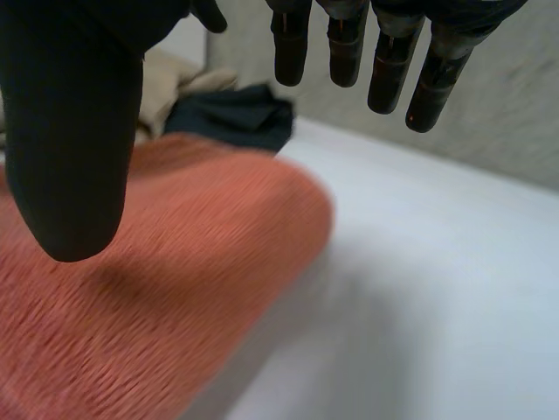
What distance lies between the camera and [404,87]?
602 millimetres

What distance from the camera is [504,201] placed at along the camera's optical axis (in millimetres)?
432

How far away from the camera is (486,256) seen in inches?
11.51

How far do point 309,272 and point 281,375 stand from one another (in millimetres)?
88

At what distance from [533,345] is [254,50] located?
0.758 metres

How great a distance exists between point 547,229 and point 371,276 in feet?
0.838

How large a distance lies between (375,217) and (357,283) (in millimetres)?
111

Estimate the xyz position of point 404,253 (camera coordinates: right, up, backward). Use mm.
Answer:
(105, -38, -280)

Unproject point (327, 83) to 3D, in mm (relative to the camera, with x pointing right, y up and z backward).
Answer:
(102, 250, -695)

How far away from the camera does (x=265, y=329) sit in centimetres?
19.0

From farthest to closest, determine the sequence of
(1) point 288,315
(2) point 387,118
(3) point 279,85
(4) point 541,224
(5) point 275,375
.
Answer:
(3) point 279,85 → (2) point 387,118 → (4) point 541,224 → (1) point 288,315 → (5) point 275,375

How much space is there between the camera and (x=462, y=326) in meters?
0.211

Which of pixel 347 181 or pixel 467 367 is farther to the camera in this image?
pixel 347 181

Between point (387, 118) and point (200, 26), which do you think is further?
point (200, 26)

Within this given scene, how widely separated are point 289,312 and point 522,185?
493 millimetres

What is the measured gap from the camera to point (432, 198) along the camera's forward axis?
40.2cm

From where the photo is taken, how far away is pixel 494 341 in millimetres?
203

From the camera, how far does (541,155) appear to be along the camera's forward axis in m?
0.508

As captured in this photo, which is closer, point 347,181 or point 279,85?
point 347,181

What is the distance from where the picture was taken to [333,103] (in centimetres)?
69.9

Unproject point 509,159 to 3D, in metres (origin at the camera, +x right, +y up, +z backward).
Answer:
(0.366, 0.074, -0.535)

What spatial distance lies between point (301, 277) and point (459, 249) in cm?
15.5

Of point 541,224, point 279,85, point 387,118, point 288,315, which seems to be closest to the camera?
point 288,315
